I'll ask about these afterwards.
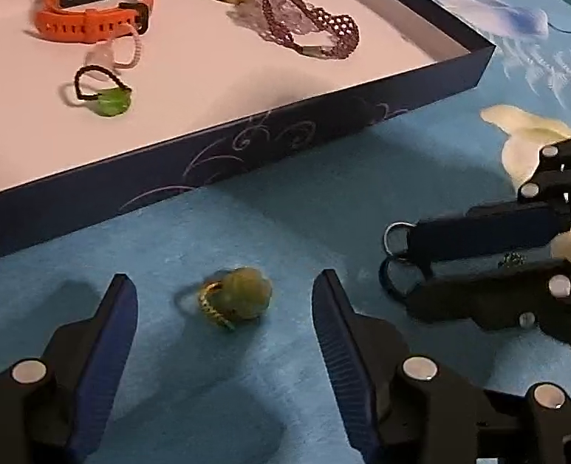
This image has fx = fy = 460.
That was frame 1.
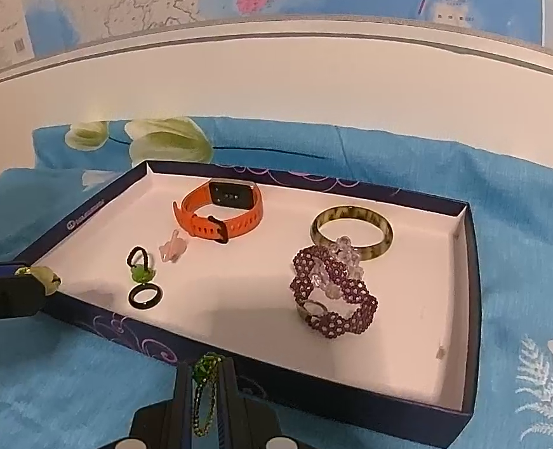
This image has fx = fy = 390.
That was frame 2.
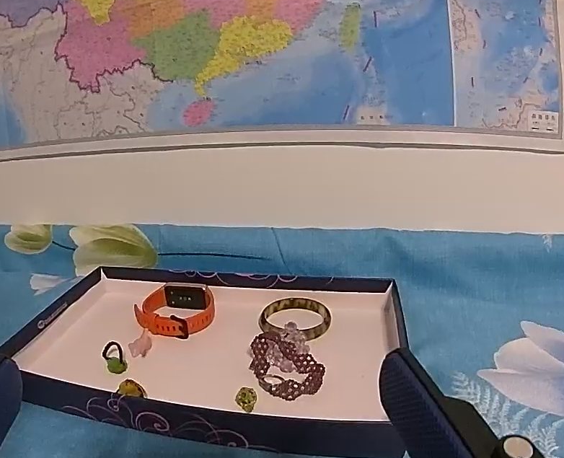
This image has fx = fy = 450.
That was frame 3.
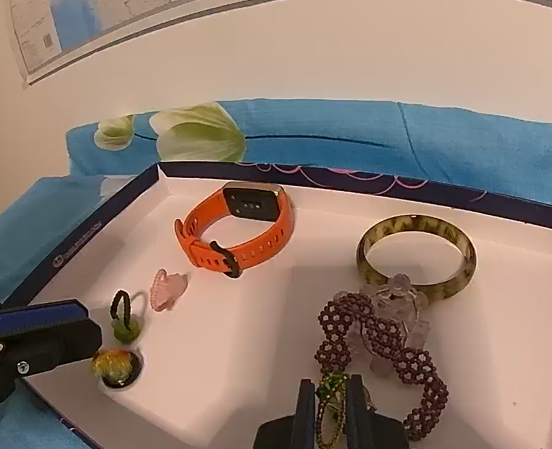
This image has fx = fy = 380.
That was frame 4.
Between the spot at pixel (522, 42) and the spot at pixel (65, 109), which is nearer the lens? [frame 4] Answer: The spot at pixel (522, 42).
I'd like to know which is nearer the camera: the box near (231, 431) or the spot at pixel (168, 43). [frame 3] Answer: The box near (231, 431).
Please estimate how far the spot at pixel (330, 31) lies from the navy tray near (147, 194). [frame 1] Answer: 0.172 meters.
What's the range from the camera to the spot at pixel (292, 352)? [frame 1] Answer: 0.141 meters.
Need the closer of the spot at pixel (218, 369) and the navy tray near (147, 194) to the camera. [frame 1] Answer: The spot at pixel (218, 369).
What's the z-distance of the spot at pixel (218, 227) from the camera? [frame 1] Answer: 0.163 meters.
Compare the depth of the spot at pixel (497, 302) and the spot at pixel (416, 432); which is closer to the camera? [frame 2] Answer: The spot at pixel (416, 432).
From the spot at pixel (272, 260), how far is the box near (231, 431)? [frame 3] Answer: 0.253 meters.
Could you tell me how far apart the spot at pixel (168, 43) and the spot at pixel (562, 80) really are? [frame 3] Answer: 0.440 meters.
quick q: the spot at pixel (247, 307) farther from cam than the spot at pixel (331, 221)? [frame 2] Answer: No.
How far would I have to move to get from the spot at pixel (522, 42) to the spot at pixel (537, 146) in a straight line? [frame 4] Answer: 0.075 meters.
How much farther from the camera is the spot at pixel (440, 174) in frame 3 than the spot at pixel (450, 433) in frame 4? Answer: 0.343 meters.
